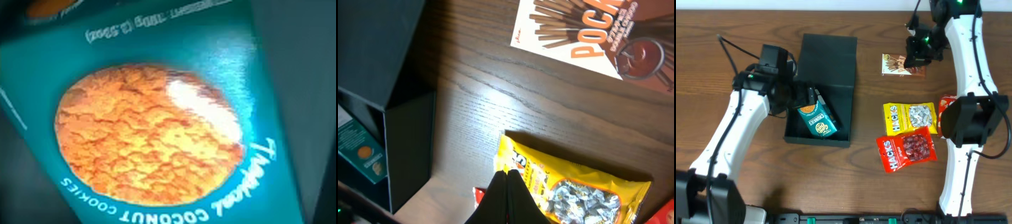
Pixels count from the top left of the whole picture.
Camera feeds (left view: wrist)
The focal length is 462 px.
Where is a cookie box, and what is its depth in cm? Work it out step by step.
Pixel: (156, 144)
Edge pixels: (50, 177), (279, 125)
Size in pixels = √((279 − 50)² + (177 − 125)²) = 235 px
Physical size ≈ 7.8 cm
Distance = focal length × physical size / size in pixels = 462 × 7.8 / 235 = 15.3 cm
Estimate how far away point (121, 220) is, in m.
0.17
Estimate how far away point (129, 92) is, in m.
0.14
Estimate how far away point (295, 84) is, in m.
0.26
